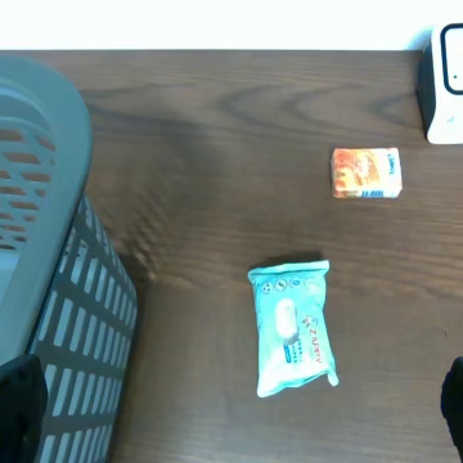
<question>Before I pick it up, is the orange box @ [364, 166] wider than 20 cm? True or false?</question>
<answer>false</answer>
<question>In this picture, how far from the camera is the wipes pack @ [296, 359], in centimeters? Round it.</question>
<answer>about 39 cm</answer>
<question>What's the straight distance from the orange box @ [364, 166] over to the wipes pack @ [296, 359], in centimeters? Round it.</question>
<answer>about 23 cm</answer>
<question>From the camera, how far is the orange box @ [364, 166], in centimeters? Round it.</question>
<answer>about 48 cm</answer>
